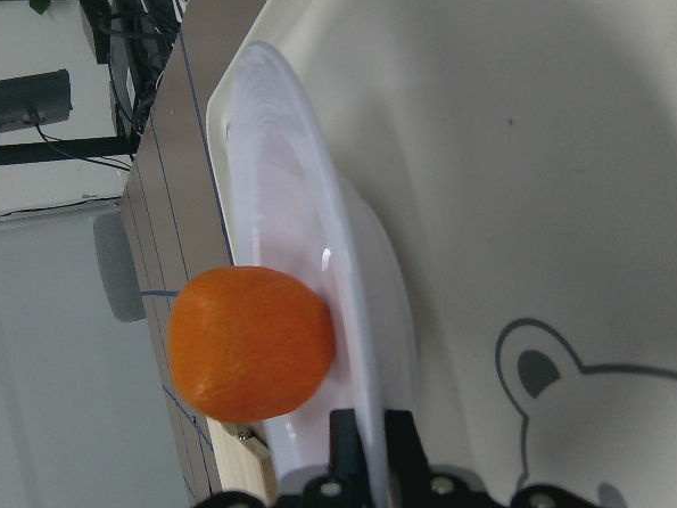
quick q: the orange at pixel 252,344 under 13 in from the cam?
Yes.
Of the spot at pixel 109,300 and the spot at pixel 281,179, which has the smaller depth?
The spot at pixel 281,179.
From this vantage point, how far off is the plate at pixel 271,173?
9.5 in.
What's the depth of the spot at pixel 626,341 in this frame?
5.2 in.
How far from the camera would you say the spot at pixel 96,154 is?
42.7 in.
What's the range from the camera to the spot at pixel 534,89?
5.6 in.
